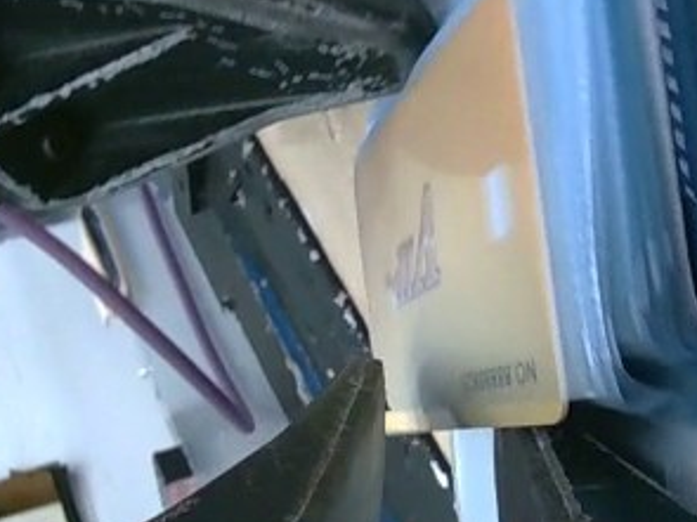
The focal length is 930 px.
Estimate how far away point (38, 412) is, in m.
2.490
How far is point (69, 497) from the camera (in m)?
2.358
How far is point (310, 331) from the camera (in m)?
0.312
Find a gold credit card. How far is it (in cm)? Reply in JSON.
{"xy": [447, 171], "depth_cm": 13.2}
